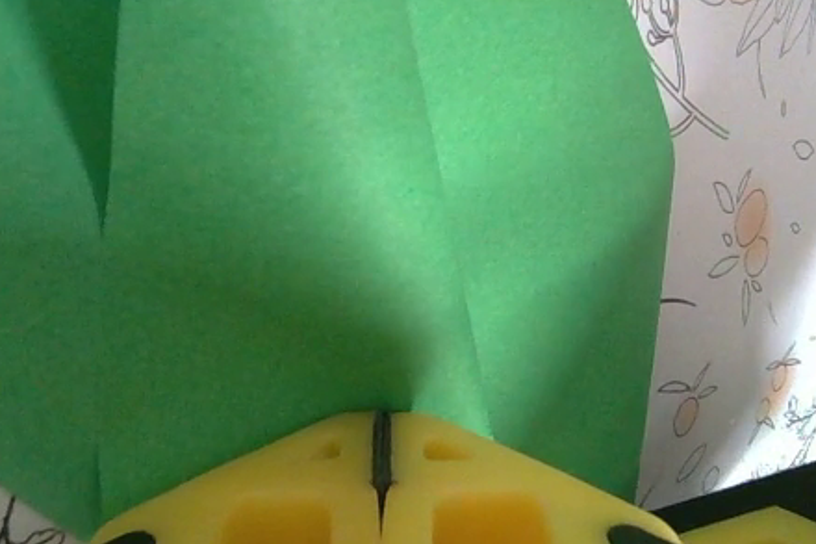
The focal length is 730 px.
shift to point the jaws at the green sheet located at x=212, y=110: left 1.7 cm and up 4.8 cm
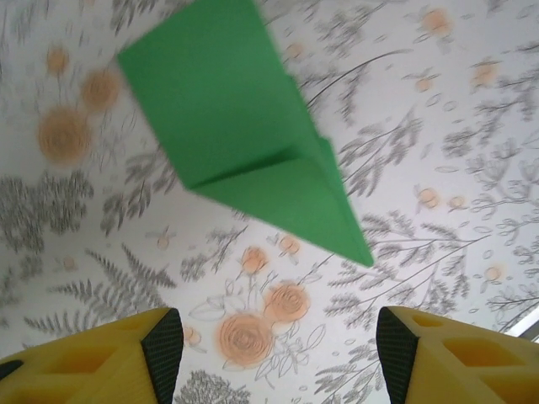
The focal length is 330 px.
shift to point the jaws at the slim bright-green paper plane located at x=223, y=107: left 3.5 cm and up 3.4 cm
